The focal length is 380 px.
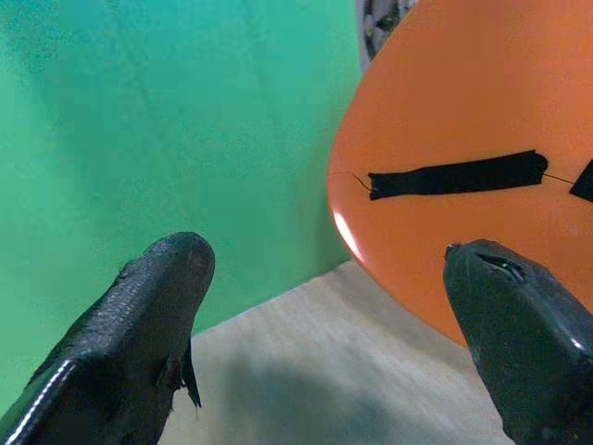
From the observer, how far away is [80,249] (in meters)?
0.270

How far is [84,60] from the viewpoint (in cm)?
23.3

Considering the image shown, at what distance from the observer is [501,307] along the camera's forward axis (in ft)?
0.247

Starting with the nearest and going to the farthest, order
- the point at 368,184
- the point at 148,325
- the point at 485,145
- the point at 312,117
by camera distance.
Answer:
the point at 148,325
the point at 485,145
the point at 368,184
the point at 312,117

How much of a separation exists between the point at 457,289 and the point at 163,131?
232 millimetres

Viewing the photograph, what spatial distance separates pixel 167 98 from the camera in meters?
0.259

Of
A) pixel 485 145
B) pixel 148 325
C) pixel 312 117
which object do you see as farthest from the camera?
pixel 312 117

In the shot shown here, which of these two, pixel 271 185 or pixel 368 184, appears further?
pixel 271 185

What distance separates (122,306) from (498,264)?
0.074m

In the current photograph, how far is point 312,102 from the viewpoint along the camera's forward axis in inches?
12.08

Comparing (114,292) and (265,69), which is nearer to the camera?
(114,292)

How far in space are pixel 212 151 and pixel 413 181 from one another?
0.147 meters

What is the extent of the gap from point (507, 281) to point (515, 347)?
0.041 feet

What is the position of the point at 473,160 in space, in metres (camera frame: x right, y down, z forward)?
(0.103, -0.036, 0.221)

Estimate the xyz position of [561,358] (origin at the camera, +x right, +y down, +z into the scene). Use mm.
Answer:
(42, 22, 60)

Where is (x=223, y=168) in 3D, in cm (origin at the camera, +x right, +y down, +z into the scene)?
(-5.7, -4.2, 29.5)

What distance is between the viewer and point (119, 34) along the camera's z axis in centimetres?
23.5

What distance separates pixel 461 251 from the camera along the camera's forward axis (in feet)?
0.309

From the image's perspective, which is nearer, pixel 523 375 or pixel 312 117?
pixel 523 375

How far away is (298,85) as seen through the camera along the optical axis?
0.973ft

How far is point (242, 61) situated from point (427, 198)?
16.1 centimetres

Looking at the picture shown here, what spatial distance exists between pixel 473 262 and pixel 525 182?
0.146 m

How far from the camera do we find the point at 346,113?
0.249 m
